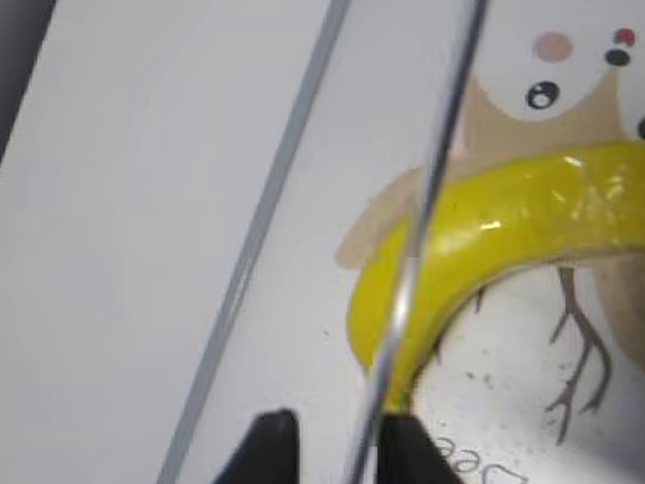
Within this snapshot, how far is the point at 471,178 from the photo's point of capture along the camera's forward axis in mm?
276

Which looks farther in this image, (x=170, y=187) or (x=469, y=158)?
(x=170, y=187)

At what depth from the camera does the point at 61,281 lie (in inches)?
14.77

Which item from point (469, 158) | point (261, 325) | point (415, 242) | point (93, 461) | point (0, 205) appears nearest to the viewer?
point (415, 242)

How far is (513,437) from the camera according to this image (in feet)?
0.94

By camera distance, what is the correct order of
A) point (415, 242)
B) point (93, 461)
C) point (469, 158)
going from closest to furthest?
point (415, 242) < point (469, 158) < point (93, 461)

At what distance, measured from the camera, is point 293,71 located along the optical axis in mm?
331

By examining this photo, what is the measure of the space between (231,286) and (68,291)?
3.36 inches

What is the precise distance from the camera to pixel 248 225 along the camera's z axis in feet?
1.10

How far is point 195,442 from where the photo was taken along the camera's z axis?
0.34 metres

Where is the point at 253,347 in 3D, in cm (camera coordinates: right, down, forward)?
(-2.8, 4.2, 33.1)

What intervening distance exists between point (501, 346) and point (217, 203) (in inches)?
5.11

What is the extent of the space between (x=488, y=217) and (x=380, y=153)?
6.4 cm

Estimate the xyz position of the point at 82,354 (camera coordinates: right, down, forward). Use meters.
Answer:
(-0.107, 0.050, 0.368)

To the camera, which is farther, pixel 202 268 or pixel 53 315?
pixel 53 315

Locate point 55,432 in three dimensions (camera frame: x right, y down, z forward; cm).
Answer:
(-12.0, 8.5, 37.2)

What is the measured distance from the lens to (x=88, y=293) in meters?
0.37

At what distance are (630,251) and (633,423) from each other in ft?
0.18

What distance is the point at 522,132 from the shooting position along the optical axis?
29.1 centimetres

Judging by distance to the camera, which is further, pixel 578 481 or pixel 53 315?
pixel 53 315

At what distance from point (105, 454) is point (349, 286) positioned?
136 mm

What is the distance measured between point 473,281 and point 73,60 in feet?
0.71

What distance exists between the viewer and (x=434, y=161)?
0.997 ft
